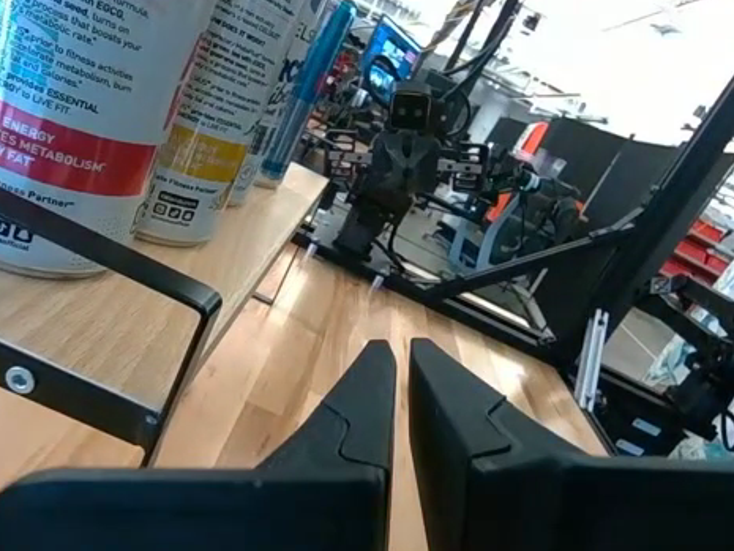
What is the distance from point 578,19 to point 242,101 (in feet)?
18.982

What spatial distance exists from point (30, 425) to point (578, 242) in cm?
71.2

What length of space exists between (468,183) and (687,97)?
16.656 feet

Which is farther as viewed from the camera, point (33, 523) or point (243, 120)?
point (243, 120)

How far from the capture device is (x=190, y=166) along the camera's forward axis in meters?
0.214

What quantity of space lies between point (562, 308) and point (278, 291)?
1.579 feet

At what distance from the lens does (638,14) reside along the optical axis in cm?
478.4

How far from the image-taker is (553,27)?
5129mm

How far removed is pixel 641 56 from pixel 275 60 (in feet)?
18.407

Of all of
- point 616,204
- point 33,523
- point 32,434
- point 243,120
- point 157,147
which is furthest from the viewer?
point 616,204

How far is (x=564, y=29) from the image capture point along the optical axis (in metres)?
5.091

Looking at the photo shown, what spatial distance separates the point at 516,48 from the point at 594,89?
89.6 centimetres

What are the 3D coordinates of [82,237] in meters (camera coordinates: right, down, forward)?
(-0.065, -0.009, 0.114)

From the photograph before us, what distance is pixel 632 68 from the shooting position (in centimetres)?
485.7

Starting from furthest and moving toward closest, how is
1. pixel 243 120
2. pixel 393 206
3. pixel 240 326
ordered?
pixel 393 206 → pixel 240 326 → pixel 243 120

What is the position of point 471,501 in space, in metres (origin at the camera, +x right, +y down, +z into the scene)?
(0.013, 0.028, 0.063)

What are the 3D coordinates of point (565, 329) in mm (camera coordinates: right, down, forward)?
(306, 83, 798)

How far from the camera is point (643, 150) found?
388.1 cm

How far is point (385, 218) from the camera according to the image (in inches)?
29.39

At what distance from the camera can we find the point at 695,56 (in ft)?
14.983

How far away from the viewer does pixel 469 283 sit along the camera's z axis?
780 millimetres

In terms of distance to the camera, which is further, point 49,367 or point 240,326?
point 240,326

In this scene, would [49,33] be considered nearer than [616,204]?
Yes
